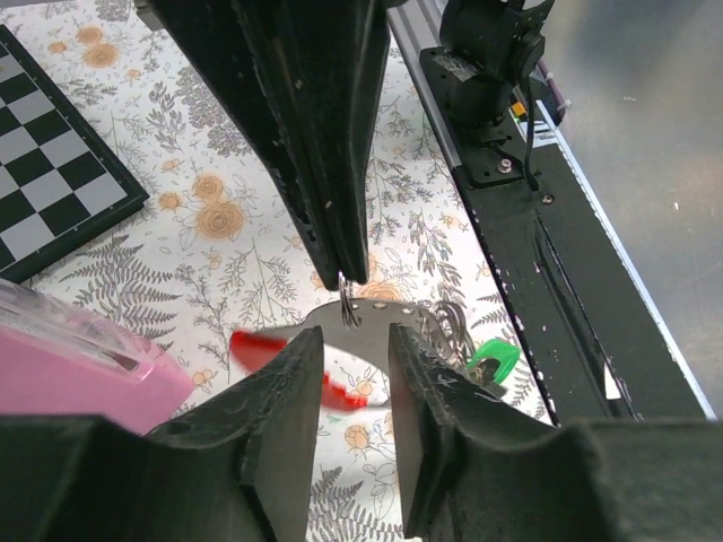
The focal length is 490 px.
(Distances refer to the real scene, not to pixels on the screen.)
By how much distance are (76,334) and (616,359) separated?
1.344 feet

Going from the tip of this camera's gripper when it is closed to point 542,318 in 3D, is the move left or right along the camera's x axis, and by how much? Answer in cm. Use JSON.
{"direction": "right", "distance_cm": 16.2}

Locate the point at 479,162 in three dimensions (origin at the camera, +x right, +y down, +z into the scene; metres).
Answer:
(0.120, -0.111, 0.495)

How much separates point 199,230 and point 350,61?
15.44 inches

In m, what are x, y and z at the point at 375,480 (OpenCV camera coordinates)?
(0.011, 0.158, 0.363)

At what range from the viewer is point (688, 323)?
16.84 inches

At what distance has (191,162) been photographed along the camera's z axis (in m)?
0.495

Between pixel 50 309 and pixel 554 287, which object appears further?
pixel 554 287

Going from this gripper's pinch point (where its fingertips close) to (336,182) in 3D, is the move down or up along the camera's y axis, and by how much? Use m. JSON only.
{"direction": "up", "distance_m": 0.041}

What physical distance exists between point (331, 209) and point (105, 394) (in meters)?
0.258

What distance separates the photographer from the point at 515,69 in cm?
42.8

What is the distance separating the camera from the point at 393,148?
20.17 inches

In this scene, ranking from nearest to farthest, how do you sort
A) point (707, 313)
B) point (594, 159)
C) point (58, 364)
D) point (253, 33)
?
point (253, 33) → point (58, 364) → point (707, 313) → point (594, 159)

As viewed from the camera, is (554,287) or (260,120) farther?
(554,287)

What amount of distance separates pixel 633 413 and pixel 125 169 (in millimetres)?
497

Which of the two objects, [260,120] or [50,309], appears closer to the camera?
[260,120]

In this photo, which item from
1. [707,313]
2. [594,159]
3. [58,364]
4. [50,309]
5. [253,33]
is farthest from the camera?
[594,159]

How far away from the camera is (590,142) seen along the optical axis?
0.522 m

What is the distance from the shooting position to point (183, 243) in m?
0.451

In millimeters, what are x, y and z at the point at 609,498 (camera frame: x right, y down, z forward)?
(15, 14, 30)

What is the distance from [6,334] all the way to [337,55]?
0.223 meters

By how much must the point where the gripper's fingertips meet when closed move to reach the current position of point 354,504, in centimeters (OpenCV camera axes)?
(-0.3, 15.2, 20.7)

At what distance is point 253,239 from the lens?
1.495ft

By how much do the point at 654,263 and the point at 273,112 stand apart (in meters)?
0.461

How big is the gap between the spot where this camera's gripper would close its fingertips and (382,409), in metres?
0.256

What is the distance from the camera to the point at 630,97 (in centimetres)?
55.5

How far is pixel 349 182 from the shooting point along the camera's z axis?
0.113m
